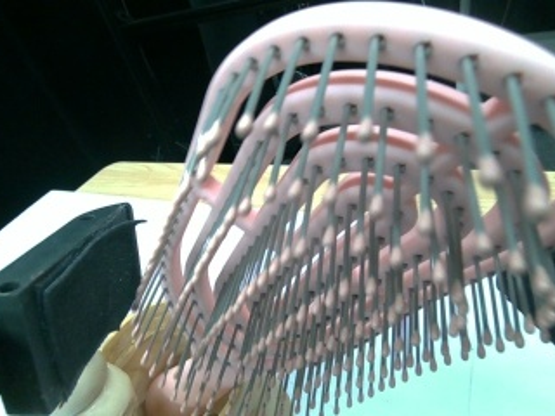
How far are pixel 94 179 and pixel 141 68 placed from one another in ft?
3.06

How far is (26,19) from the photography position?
1.05 metres

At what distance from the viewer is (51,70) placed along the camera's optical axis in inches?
43.92

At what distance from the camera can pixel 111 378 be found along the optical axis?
15.1 centimetres

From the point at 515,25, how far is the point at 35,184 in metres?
1.59

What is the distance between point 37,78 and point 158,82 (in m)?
0.39

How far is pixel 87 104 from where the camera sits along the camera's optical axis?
122.0 cm

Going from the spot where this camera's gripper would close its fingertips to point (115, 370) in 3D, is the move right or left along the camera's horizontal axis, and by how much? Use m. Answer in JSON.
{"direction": "left", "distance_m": 0.078}

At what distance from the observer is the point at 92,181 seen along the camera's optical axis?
527 millimetres

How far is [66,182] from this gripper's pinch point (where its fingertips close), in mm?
1241

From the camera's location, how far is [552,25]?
1.19 m

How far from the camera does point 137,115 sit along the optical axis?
4.595 ft

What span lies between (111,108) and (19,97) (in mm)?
297

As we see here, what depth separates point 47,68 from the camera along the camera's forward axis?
110.6 centimetres

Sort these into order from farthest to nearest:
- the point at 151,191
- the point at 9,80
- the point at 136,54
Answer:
the point at 136,54 → the point at 9,80 → the point at 151,191

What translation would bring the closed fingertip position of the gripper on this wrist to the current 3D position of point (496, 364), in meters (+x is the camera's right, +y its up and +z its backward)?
(0.102, -0.075, -0.079)

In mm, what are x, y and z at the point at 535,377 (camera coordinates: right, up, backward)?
(128, -84, -182)

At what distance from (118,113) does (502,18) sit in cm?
134.6

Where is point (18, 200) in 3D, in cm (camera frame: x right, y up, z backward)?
(-70.0, 2.1, -103.1)

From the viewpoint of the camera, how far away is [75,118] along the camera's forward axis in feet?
3.90

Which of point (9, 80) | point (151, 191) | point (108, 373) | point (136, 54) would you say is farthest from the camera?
point (136, 54)

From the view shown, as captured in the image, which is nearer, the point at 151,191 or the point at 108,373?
the point at 108,373

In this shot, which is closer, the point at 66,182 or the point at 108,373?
the point at 108,373

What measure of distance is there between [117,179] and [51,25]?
2.920 feet

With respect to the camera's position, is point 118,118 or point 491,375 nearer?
point 491,375

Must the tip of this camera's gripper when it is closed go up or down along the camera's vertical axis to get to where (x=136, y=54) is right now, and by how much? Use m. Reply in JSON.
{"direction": "up", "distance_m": 0.531}

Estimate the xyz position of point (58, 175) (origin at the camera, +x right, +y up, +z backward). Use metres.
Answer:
(-0.655, 0.096, -1.139)
